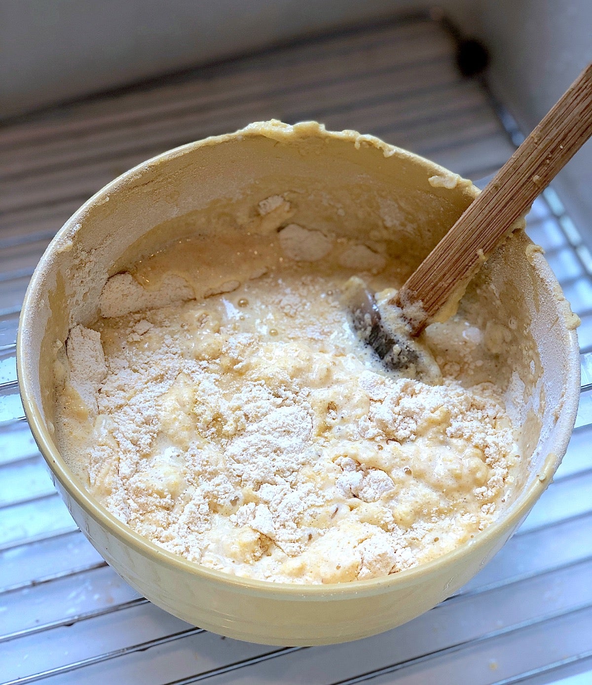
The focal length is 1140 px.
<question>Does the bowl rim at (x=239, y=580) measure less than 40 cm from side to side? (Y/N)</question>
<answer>Y.</answer>
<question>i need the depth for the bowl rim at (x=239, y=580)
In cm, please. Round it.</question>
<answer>38</answer>
